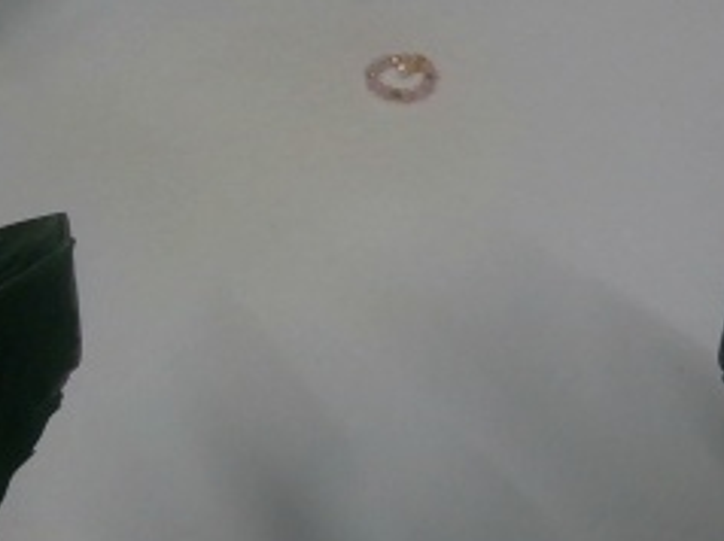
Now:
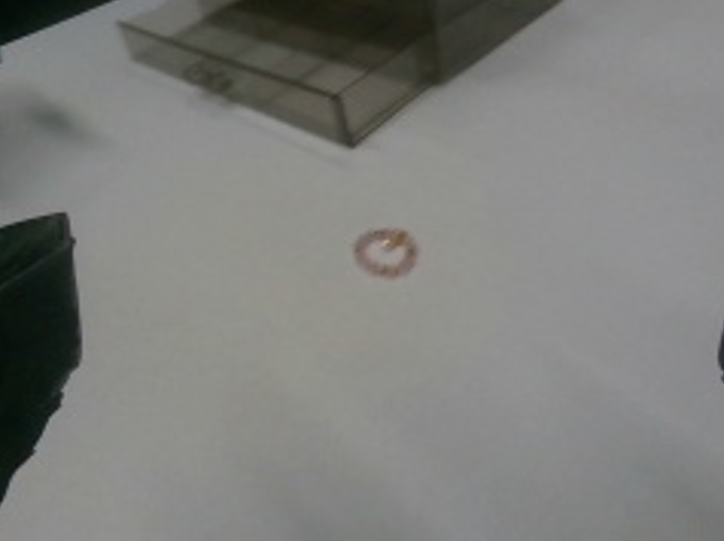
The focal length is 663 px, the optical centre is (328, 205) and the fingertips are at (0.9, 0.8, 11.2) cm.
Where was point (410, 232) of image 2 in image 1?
[430, 57]
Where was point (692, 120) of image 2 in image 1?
out of view
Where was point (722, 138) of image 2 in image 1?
out of view
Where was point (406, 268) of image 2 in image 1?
[423, 93]
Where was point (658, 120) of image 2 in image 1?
out of view
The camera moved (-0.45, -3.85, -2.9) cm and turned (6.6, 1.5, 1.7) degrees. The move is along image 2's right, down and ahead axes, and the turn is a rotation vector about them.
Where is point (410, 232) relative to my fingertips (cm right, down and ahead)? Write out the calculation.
Match in image 1: (430, 57)
Lens distortion: small
Corrected for the turn = (430, 57) rotated by (-6.6, -1.5, -1.7) degrees = (407, 133)
Disparity in y = 133 − 232 = -99 px
Pixels from centre = 133 − 205 = -72 px
Depth = (focal length × move down − pixels from centre × move ahead) / disparity = (663 × (-3.85) − (-72) × (-2.9)) / (-99) = (-2552.55 − 208.8) / (-99) = -2761.35 / (-99) = 27.9 cm
Right of the camera = (x − centre x) × depth / focal length = (410 − 328) × 27.9 / 663 = 3.5 cm
Down from the camera = (y − centre y) × depth / focal length = (232 − 205) × 27.9 / 663 = 1.1 cm
Offset = (right, down, depth) − fingertips = (3.5, 1.1, 27.9) − (0.9, 0.8, 11.2) = (2.6, 0.3, 16.7) cm
If I closed now, would that point be between the fingertips? no
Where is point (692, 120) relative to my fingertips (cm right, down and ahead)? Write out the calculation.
Match in image 1: out of view, so can't triangulate
Depth ≈ 31.0 cm
Right of the camera = (x − centre x) × depth / focal length = (692 − 328) × 31.0 / 663 = 17.0 cm
Down from the camera = (y − centre y) × depth / focal length = (120 − 205) × 31.0 / 663 = -4.0 cm
Offset = (right, down, depth) − fingertips = (17.0, -4.0, 31.0) − (0.9, 0.8, 11.2) = (16.1, -4.8, 19.8) cm
If I closed now, would that point be between the fingertips? no
